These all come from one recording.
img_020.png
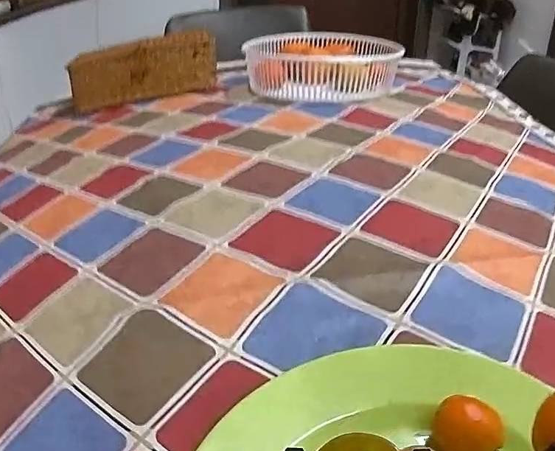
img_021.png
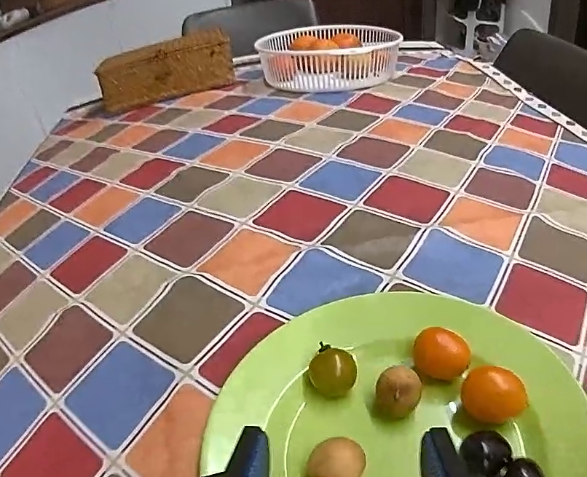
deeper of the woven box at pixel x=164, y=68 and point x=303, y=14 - Point x=303, y=14.
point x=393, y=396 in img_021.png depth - 22.3 cm.
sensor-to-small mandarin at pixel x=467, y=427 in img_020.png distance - 17.1 cm.
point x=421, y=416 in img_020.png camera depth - 19.8 cm.
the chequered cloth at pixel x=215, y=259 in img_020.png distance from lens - 33.4 cm.
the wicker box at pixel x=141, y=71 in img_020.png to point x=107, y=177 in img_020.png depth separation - 23.0 cm.
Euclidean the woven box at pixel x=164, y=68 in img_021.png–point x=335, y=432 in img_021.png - 72.7 cm.
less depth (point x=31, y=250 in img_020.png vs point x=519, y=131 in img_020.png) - Point x=31, y=250 in img_020.png.
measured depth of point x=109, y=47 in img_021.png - 160.7 cm.
